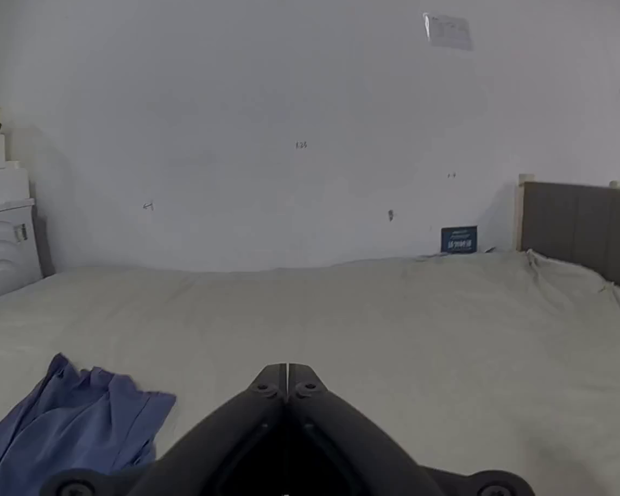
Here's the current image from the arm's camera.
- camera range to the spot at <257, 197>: 1151 millimeters.
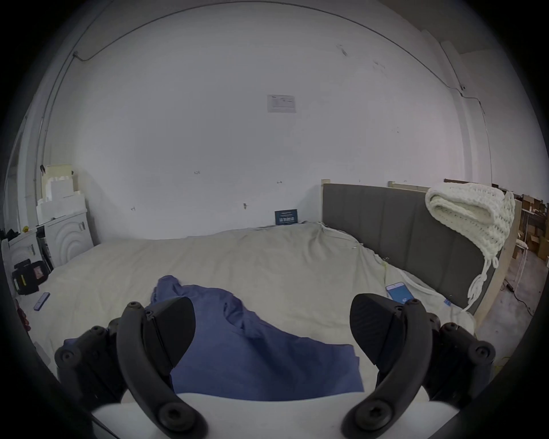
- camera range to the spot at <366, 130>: 1207 millimeters.
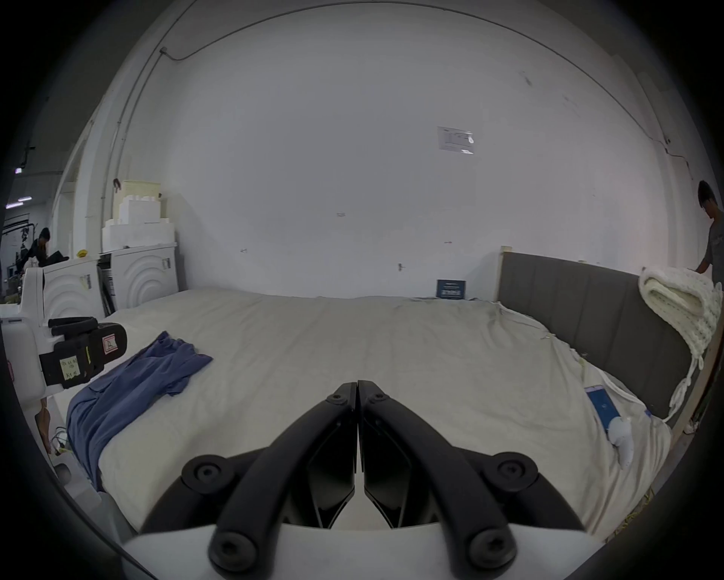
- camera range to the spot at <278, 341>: 620 millimeters.
